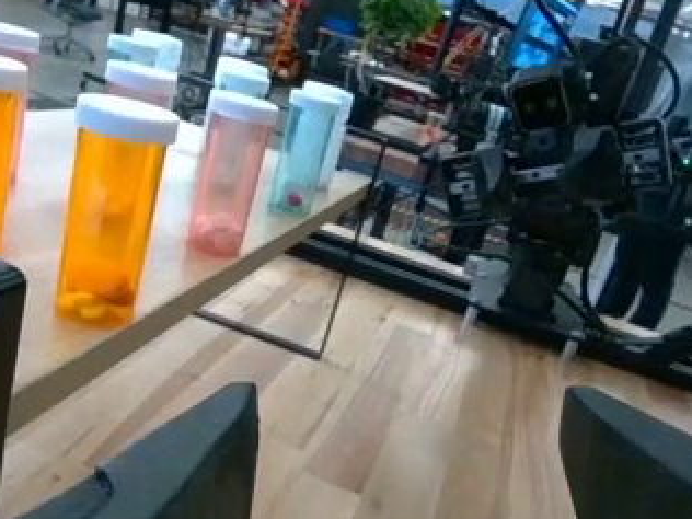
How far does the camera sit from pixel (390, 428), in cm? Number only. 48.9
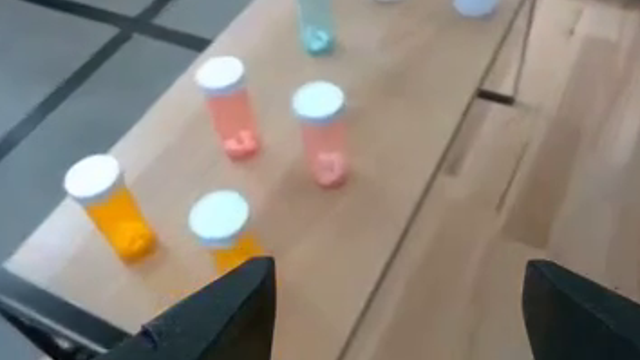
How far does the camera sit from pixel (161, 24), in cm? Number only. 223.3
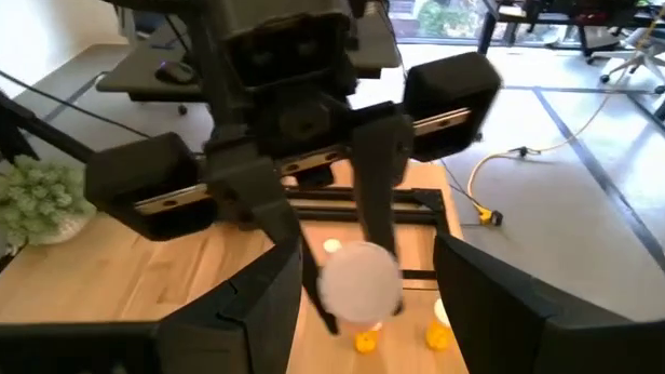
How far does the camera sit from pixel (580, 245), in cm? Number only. 166.0
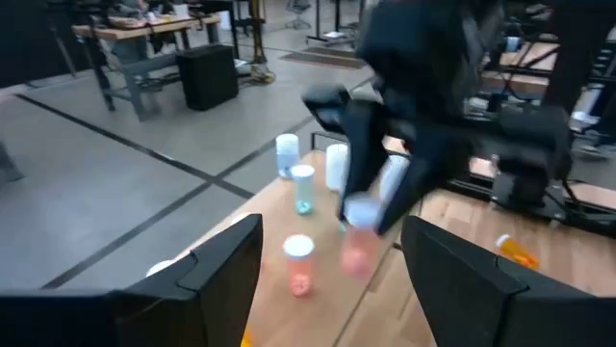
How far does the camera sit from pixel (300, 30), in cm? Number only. 662.9
